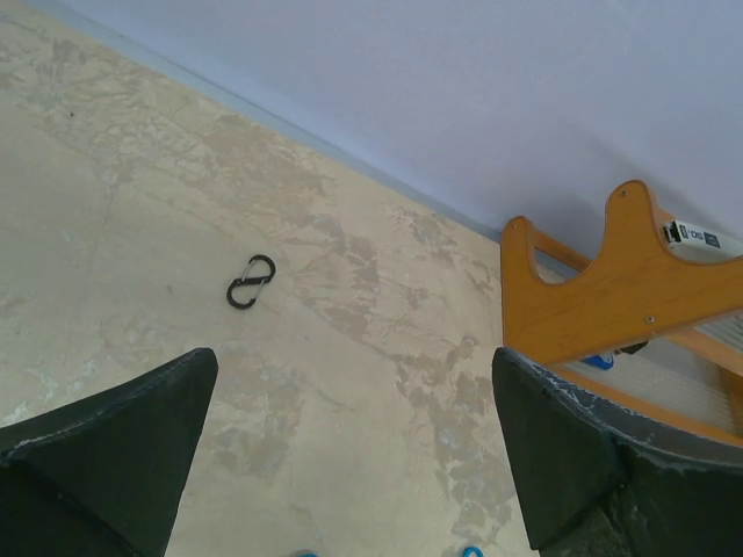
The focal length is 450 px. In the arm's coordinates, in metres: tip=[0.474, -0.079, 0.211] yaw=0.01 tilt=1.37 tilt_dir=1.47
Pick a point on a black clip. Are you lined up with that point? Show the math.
Black clip: at (251, 282)
Spot straight below the gripper: (209, 445)
Error right in the image ≈ 0.009 m
Error up in the image ≈ 0.120 m
Image right, in the arm's axes = (cos(yaw), sin(yaw)) = (cos(0.01), sin(0.01)) = (1.000, 0.010)
Image up, in the arm's axes = (-sin(yaw), cos(yaw)) = (-0.010, 1.000)
Move = error right * image right + error up * image up = 0.009 * (1.000, 0.010) + 0.120 * (-0.010, 1.000) = (0.008, 0.120) m
Goal = tip + move = (0.474, -0.079) + (0.008, 0.120) = (0.482, 0.041) m
Distance to move = sqrt(0.008^2 + 0.120^2) = 0.120 m
Lined up (within 0.02 m)? 0.120 >= 0.02, so no
